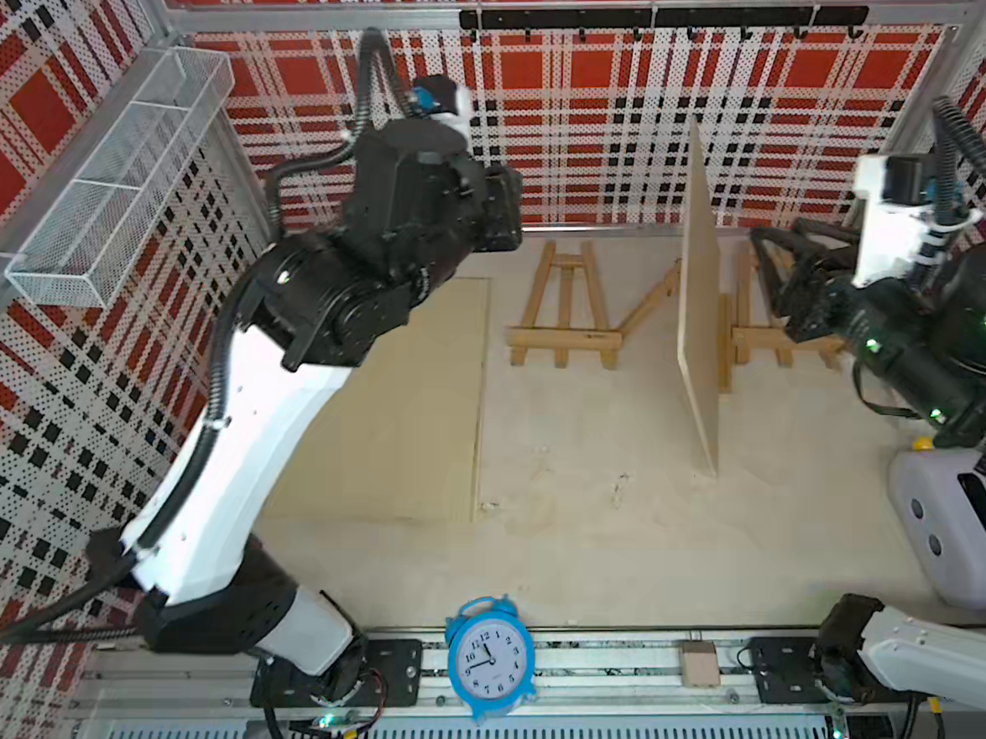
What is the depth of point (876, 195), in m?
0.415
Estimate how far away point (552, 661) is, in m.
0.774
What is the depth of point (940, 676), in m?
0.561
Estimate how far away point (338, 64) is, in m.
0.988
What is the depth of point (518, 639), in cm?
74.9
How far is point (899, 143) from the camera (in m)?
1.084
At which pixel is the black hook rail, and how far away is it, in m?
(691, 18), 0.902 m
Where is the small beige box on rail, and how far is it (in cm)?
(701, 668), 74.9 cm
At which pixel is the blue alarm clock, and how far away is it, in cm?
(492, 660), 73.5 cm
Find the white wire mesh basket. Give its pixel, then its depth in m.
(96, 231), 0.719 m
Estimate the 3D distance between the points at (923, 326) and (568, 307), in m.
0.779
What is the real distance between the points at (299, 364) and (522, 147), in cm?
83.1
